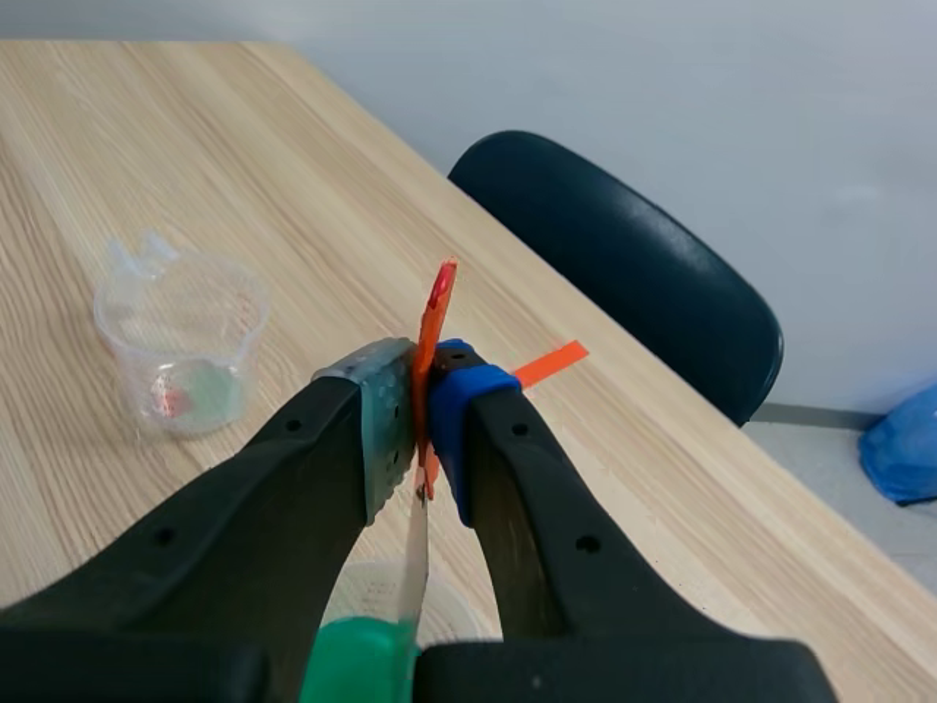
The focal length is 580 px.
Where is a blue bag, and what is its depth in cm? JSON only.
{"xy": [899, 447], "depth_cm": 162.1}
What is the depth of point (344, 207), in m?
0.59
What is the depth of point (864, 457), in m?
1.73
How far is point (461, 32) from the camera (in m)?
0.84
